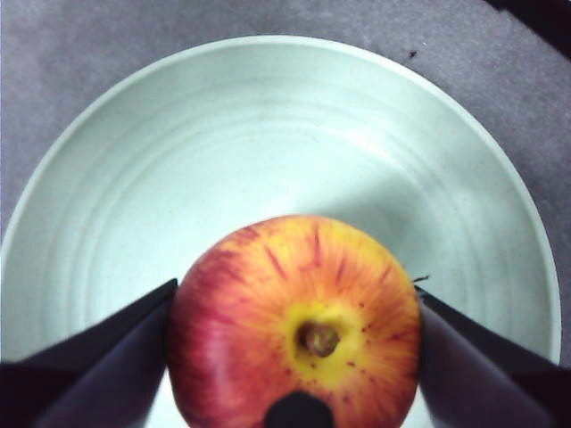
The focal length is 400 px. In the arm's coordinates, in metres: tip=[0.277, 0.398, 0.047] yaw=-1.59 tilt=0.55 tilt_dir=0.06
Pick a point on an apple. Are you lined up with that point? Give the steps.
Apple: at (298, 303)
Spot straight below the gripper: (292, 290)
Offset right in the picture ≈ 0.003 m
Offset up in the picture ≈ -0.002 m
Picture right, in the arm's axes = (cos(yaw), sin(yaw)) = (cos(-1.59), sin(-1.59)) = (-0.019, -1.000)
Picture up, in the arm's axes = (-sin(yaw), cos(yaw)) = (1.000, -0.019)
Move = offset right × picture right + offset up × picture up = 0.003 × (-0.019, -1.000) + (-0.002) × (1.000, -0.019) = (-0.002, -0.003) m
New position = tip + move = (0.277, 0.398) + (-0.002, -0.003) = (0.275, 0.395) m
Distance to move = √((-0.002)² + (-0.003)²) = 0.004 m
Lined up (within 0.02 m)? 0.004 < 0.02, so yes
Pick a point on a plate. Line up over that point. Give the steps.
Plate: at (235, 133)
Spot straight below the gripper: (292, 290)
Offset right in the picture ≈ -0.026 m
Offset up in the picture ≈ 0.066 m
Picture right, in the arm's axes = (cos(yaw), sin(yaw)) = (cos(-1.59), sin(-1.59)) = (-0.019, -1.000)
Picture up, in the arm's axes = (-sin(yaw), cos(yaw)) = (1.000, -0.019)
Move = offset right × picture right + offset up × picture up = -0.026 × (-0.019, -1.000) + 0.066 × (1.000, -0.019) = (0.066, 0.025) m
New position = tip + move = (0.277, 0.398) + (0.066, 0.025) = (0.343, 0.423) m
Distance to move = √(0.066² + 0.025²) = 0.071 m
Lined up to begin with (within 0.02 m)? 0.071 ≥ 0.02, so no
